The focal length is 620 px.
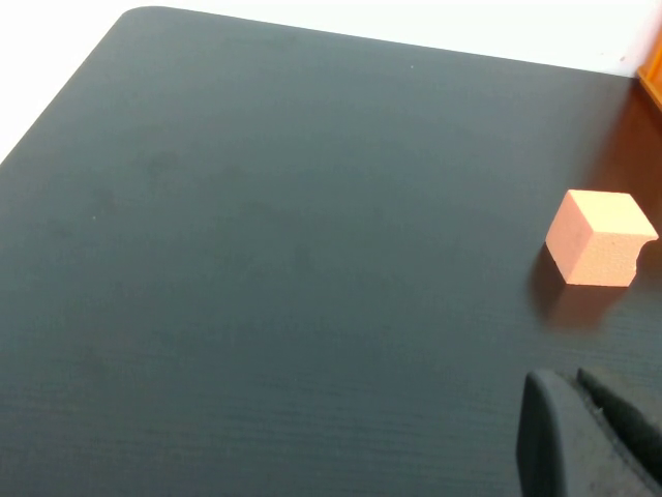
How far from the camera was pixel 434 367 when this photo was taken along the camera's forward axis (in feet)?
0.920

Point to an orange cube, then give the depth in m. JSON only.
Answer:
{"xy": [599, 238], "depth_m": 0.318}

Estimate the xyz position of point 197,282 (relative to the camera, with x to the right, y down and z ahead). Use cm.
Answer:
(-6.2, 1.2, 30.0)

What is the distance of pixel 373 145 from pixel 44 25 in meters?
0.303

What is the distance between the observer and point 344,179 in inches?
15.11

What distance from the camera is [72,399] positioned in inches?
9.62

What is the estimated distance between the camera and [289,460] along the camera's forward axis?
237 millimetres

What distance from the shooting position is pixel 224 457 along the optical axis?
0.234 meters

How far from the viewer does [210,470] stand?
0.752 feet

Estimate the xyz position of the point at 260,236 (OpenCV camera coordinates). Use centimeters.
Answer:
(-3.6, -1.1, 33.2)

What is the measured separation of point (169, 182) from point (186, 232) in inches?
1.80

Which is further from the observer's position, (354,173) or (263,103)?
(263,103)

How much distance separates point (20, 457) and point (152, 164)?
0.631ft

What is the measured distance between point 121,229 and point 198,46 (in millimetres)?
233

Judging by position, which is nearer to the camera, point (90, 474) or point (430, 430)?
point (90, 474)

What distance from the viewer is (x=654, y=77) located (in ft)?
1.773

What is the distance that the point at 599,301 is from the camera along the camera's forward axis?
1.080 ft

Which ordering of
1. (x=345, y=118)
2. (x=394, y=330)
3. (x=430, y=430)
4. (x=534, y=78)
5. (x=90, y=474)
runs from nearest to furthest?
(x=90, y=474)
(x=430, y=430)
(x=394, y=330)
(x=345, y=118)
(x=534, y=78)
